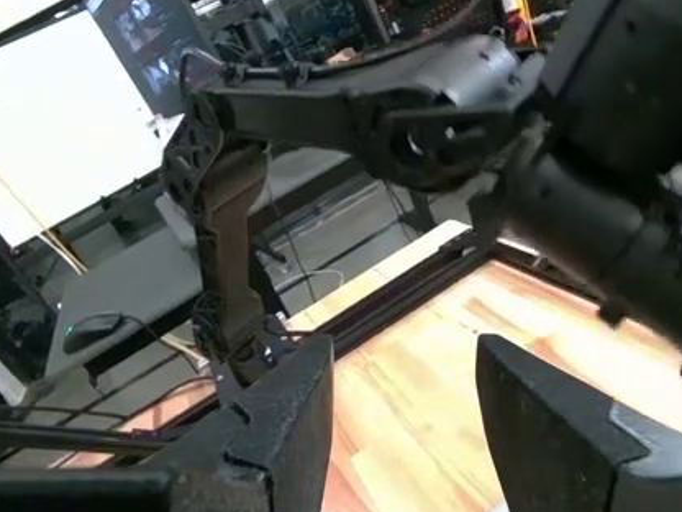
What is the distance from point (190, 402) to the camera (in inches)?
29.75

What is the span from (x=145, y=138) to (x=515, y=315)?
275.2 cm

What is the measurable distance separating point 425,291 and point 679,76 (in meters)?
0.596

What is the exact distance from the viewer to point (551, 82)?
7.78 inches

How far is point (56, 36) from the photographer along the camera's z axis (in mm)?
2705

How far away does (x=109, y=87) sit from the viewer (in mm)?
2830

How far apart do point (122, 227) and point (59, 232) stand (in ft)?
1.042

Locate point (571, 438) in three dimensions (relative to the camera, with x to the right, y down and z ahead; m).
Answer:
(0.030, 0.024, 0.067)

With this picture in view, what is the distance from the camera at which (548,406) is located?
7.3 cm

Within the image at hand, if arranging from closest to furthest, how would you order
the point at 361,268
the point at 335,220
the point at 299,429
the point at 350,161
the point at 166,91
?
the point at 299,429 < the point at 350,161 < the point at 166,91 < the point at 361,268 < the point at 335,220

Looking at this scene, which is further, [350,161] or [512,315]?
[350,161]

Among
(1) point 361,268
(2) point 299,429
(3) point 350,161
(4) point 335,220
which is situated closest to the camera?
(2) point 299,429

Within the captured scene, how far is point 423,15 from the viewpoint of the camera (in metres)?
2.258

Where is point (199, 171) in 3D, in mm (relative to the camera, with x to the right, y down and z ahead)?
(-105, -62, 399)

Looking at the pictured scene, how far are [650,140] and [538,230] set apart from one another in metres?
0.054

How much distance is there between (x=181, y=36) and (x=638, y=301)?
3.390ft

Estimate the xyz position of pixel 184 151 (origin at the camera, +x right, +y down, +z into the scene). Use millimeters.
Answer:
(-115, -77, 398)

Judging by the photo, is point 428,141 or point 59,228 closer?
point 428,141

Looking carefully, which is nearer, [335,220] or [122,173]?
[122,173]

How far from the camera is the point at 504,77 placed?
0.238 meters

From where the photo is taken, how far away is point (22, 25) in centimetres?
284.7

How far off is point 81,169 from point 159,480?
3.198m

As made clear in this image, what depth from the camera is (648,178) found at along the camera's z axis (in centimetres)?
18.9
